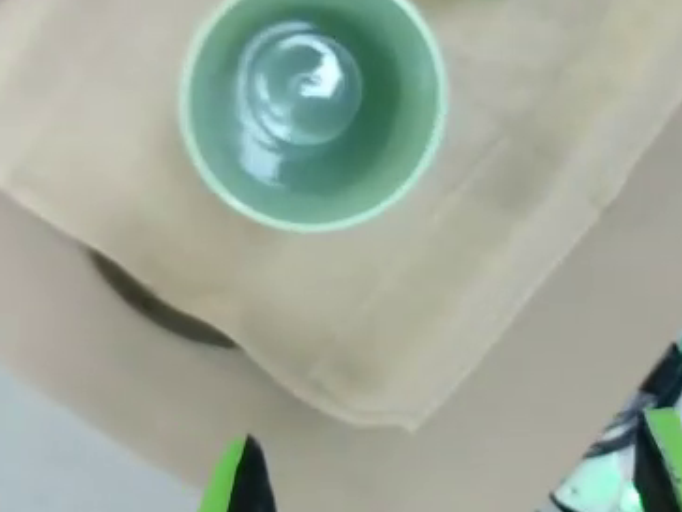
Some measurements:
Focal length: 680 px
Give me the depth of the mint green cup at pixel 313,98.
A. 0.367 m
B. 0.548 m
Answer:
A
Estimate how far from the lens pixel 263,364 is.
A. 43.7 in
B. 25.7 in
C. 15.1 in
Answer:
C
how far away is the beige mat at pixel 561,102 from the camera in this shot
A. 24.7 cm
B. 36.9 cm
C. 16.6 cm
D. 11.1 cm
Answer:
B
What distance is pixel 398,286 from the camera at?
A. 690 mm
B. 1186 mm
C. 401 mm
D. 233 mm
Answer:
C
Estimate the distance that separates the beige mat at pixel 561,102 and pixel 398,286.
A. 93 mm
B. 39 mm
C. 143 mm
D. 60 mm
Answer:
C
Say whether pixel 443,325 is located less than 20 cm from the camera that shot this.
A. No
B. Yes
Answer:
A
